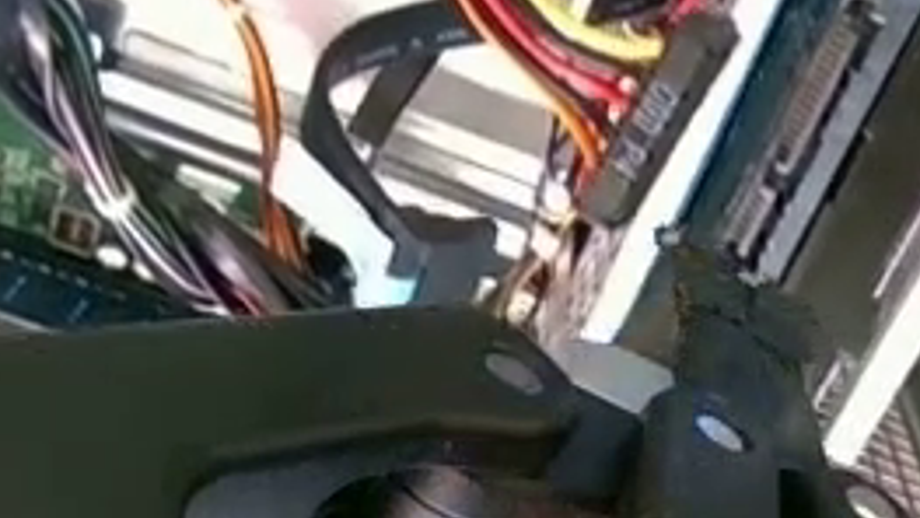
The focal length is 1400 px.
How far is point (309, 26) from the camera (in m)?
0.326
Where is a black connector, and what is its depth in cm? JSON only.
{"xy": [645, 141], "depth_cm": 14.8}
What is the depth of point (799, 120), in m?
0.184
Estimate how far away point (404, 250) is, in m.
0.159
